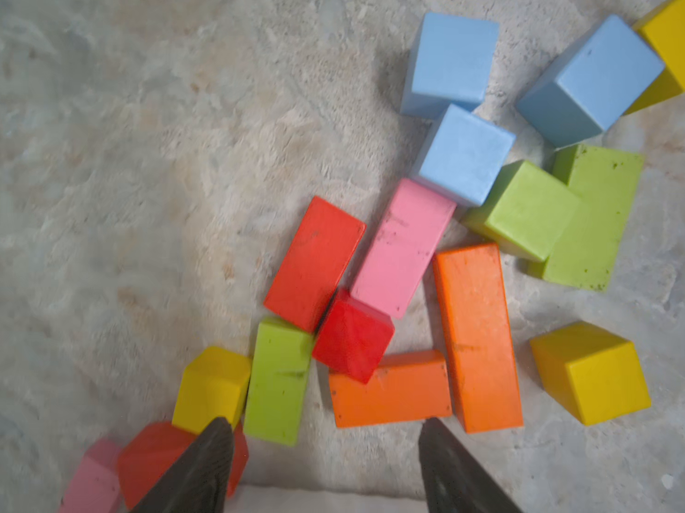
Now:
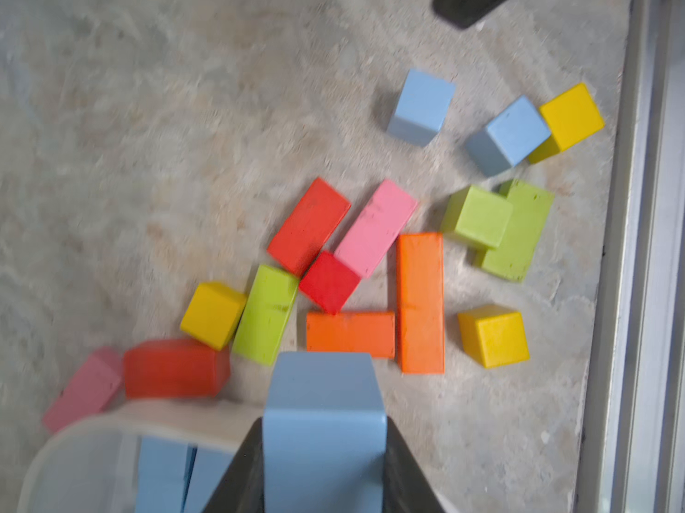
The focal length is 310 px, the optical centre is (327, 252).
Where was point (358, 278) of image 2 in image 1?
[389, 324]
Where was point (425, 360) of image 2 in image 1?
[495, 413]
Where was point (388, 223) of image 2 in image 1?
[418, 241]
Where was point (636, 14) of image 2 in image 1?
out of view
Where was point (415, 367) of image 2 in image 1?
[483, 424]
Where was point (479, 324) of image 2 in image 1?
[570, 365]
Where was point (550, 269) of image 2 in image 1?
[659, 262]
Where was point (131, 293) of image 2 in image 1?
[117, 374]
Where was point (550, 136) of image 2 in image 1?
[664, 71]
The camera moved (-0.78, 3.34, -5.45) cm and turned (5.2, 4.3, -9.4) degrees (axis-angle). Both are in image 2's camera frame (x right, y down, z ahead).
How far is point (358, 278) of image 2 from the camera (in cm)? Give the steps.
Same point in image 1: (389, 324)
Lens distortion: small
With the camera's turn undone = (389, 324) rotated by (-5.2, -4.3, 9.4) degrees = (351, 361)
Shift in y = 361 - 278 = 83 px
Pixels from centre = 361 - 252 = 109 px
Depth = (focal length × move down - pixels from centre × move ahead) / shift = (310 × 3.34 - 109 × (-5.45)) / 83 = (1035.4 - (-594.05)) / 83 = 1629.45 / 83 = 19.6 cm
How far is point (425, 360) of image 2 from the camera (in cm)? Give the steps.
Same point in image 1: (495, 413)
Lens distortion: small, but non-square pixels can throw off triangulation
Depth by eye ≈ 20.6 cm
